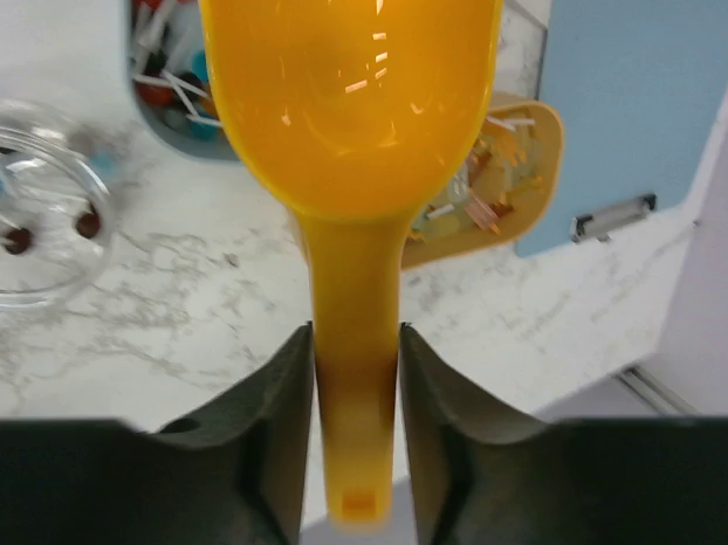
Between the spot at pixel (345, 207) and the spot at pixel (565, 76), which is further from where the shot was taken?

the spot at pixel (565, 76)

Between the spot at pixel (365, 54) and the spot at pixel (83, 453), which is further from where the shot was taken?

the spot at pixel (365, 54)

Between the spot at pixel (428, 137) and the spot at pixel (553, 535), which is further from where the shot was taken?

the spot at pixel (428, 137)

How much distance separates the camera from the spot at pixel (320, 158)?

9.4 cm

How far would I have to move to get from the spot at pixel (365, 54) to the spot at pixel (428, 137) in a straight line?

2.0 cm

